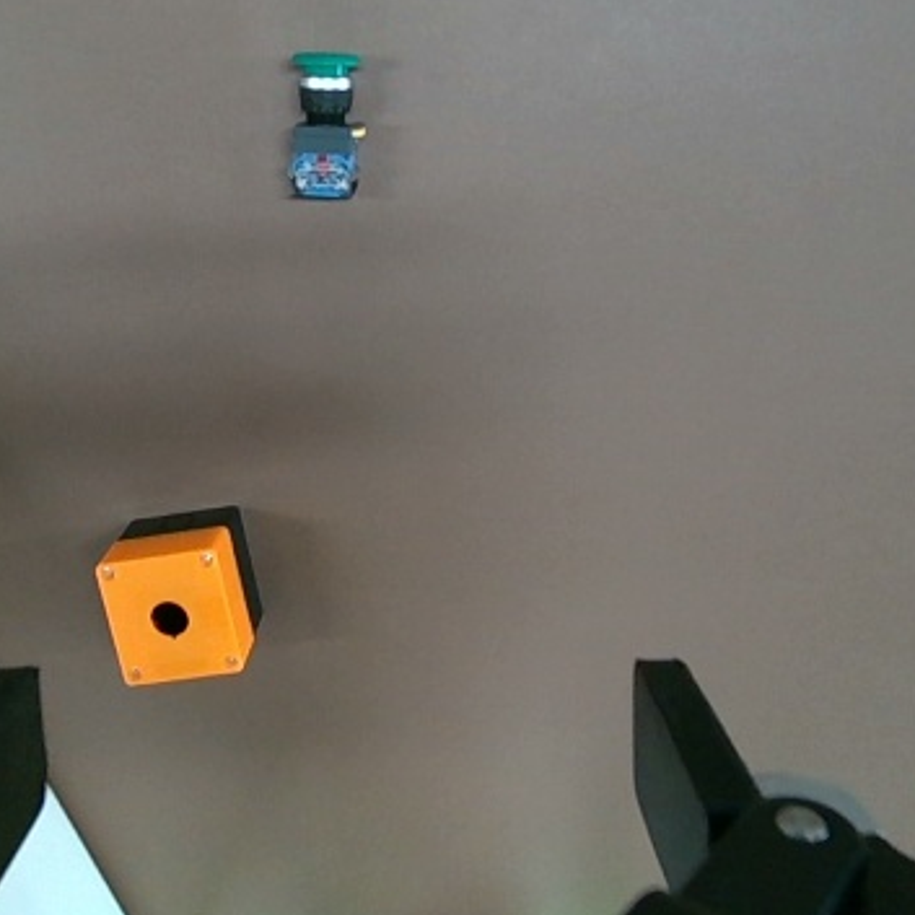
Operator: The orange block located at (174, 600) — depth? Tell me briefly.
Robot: The depth is 0.57 metres.
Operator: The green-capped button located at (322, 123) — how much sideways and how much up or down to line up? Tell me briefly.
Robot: You'd go 0.03 metres left and 0.12 metres up.
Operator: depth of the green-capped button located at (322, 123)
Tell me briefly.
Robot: Somewhere near 0.55 metres.
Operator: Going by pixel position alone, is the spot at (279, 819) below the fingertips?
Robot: Yes.
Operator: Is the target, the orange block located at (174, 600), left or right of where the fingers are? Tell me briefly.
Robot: Going by the photo, left.
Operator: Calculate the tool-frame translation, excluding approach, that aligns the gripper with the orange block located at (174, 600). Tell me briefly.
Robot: Move the gripper 0.12 metres left and 0.15 metres down.
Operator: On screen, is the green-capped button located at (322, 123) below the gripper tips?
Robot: No.
